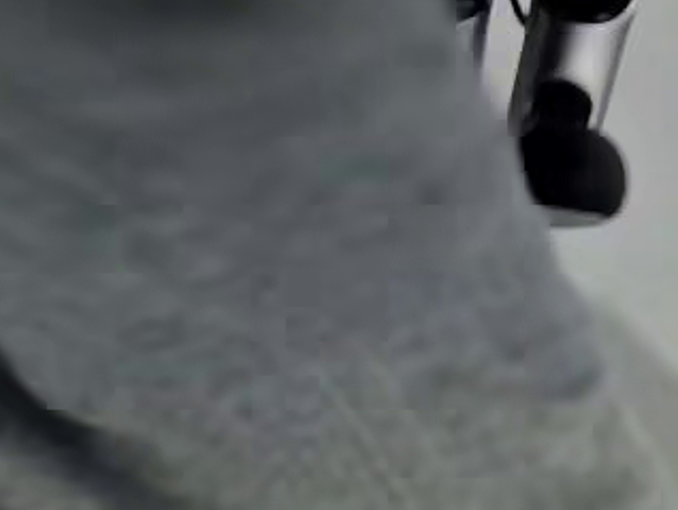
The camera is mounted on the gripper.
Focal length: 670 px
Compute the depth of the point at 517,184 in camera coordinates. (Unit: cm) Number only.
9.5
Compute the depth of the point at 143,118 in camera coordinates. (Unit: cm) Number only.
8.2
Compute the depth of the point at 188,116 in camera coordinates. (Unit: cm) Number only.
8.3
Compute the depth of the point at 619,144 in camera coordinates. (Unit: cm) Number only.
15.2
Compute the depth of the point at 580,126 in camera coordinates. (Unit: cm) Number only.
10.7
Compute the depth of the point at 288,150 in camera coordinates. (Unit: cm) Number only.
8.6
